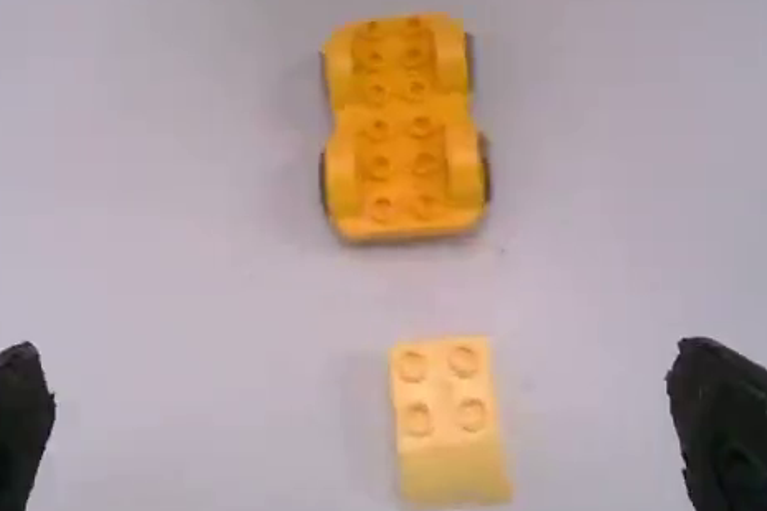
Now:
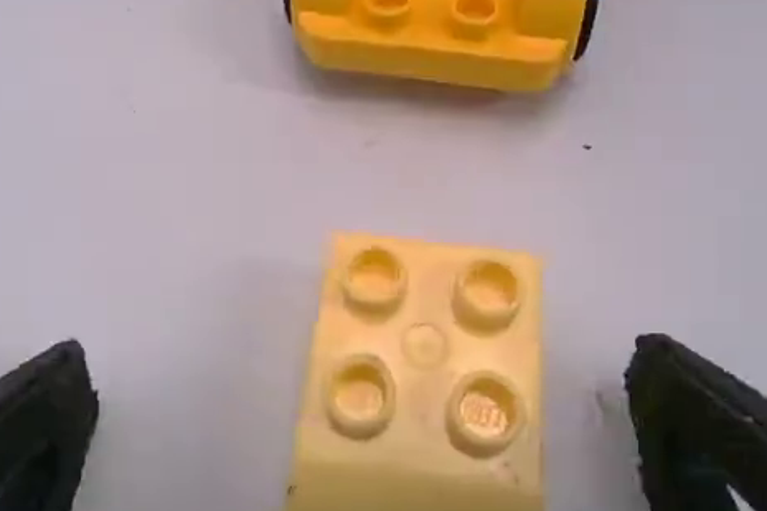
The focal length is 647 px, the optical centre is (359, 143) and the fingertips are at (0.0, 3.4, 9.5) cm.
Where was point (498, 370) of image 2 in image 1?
[474, 394]
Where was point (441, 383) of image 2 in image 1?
[451, 405]
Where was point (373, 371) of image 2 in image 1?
[421, 407]
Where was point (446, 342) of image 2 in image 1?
[449, 386]
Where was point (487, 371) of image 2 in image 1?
[469, 396]
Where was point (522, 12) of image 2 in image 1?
[451, 196]
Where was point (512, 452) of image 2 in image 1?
[486, 427]
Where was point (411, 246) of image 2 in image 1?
[424, 345]
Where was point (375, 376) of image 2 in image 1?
[422, 409]
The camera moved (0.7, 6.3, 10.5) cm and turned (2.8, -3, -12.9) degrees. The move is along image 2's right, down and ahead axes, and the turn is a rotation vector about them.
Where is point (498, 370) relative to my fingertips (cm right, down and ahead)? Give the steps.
In image 1: (474, 394)
Lens distortion: small
Corrected for the turn = (474, 394) rotated by (-2.8, 3, 12.9) degrees = (447, 457)
Parallax in y = 457 − 370 = 87 px
Pixels from centre = 457 − 143 = 314 px
Depth = (focal length × move down − pixels from centre × move ahead) ÷ parallax = (647 × 6.3 − 314 × 10.5) ÷ 87 = (4076.1 − 3297) ÷ 87 = 779.1 ÷ 87 = 9.0 cm
Right of the camera = (x − centre x) × depth ÷ focal length = (498 − 359) × 9.0 ÷ 647 = 1.9 cm
Down from the camera = (y − centre y) × depth ÷ focal length = (370 − 143) × 9.0 ÷ 647 = 3.2 cm
From the fingertips = (right, down, depth) − fingertips = (1.9, 3.2, 9.0) − (0.0, 3.4, 9.5) = (1.9, -0.2, -0.5) cm
Between the fingers? yes
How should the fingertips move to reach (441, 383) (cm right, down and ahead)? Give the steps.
In image 1: (451, 405)
Lens distortion: small
Corrected for the turn = (451, 405) rotated by (-2.8, 3, 12.9) degrees = (422, 463)
Parallax in y = 463 − 383 = 80 px
Pixels from centre = 463 − 143 = 320 px
Depth = (focal length × move down − pixels from centre × move ahead) ÷ parallax = (647 × 6.3 − 320 × 10.5) ÷ 80 = (4076.1 − 3360) ÷ 80 = 716.1 ÷ 80 = 9.0 cm
Right of the camera = (x − centre x) × depth ÷ focal length = (441 − 359) × 9.0 ÷ 647 = 1.1 cm
Down from the camera = (y − centre y) × depth ÷ focal length = (383 − 143) × 9.0 ÷ 647 = 3.3 cm
From the fingertips = (right, down, depth) − fingertips = (1.1, 3.3, 9.0) − (0.0, 3.4, 9.5) = (1.1, -0.1, -0.5) cm
Between the fingers? yes
